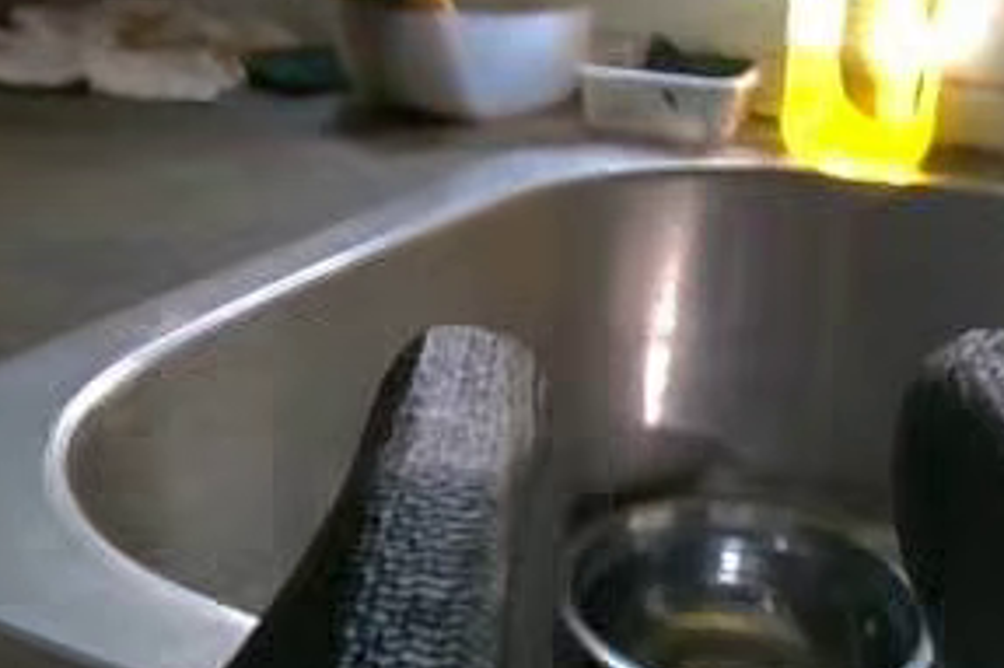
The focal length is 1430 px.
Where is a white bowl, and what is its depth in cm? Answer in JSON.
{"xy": [467, 54], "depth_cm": 68.7}
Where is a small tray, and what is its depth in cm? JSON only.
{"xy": [666, 89], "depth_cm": 68.7}
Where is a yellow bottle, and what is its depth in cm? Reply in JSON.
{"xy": [865, 40], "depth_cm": 65.5}
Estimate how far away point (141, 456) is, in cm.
38.9
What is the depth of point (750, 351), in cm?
68.5
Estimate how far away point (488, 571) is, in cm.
7.2
